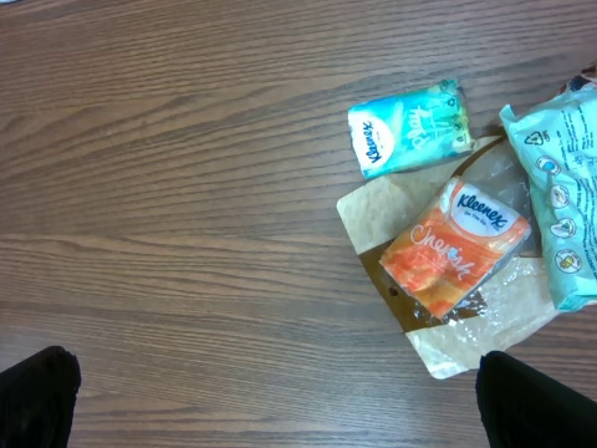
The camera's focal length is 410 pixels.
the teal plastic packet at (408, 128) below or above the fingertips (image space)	above
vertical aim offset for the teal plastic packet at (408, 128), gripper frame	up 0.018m
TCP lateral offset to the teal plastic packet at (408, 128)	right 0.079m
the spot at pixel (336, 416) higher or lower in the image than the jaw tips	lower
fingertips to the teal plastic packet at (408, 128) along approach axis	0.192m
